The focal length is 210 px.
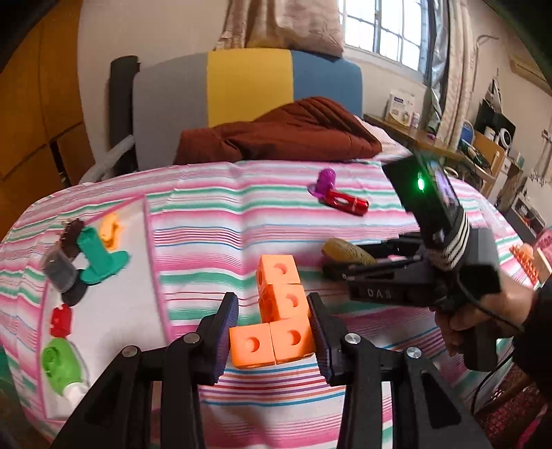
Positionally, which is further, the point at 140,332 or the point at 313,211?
the point at 313,211

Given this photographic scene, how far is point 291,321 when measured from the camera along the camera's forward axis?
0.10 meters

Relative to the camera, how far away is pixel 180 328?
0.17 m

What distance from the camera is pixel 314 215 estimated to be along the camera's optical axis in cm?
30.2

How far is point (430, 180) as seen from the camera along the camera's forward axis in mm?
96

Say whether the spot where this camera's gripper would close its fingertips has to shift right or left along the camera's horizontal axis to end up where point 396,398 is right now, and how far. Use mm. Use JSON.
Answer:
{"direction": "right", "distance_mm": 47}

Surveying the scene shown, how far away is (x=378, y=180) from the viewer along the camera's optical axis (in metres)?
0.41

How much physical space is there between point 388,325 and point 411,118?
4.296 feet

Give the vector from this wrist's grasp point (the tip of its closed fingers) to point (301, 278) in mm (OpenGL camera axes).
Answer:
(32, -4, -88)

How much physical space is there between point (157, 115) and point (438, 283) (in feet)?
3.48

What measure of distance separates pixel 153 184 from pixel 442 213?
438mm

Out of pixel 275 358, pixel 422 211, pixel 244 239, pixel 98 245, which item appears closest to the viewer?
pixel 275 358

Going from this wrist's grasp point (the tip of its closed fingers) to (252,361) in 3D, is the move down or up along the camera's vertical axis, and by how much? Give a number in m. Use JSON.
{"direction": "down", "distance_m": 0.019}

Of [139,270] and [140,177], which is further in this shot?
[140,177]

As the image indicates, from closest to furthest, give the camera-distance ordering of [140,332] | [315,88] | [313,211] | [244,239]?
[140,332] < [244,239] < [313,211] < [315,88]

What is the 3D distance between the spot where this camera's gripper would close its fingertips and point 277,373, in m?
0.08

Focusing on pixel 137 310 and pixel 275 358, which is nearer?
pixel 275 358

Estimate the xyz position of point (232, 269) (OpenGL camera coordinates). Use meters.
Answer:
(-0.044, -0.031, -0.232)

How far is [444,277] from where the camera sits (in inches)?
3.92

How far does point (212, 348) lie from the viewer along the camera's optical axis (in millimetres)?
72

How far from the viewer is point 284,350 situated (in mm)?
87

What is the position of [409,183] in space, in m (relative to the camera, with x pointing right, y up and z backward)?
(0.086, 0.035, -0.108)

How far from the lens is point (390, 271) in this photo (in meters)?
0.14

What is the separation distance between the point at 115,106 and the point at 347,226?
3.945ft

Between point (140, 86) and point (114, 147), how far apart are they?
32.6 cm

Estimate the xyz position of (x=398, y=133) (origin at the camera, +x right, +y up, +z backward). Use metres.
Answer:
(0.656, 0.553, -0.849)

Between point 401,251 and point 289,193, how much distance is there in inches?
7.89
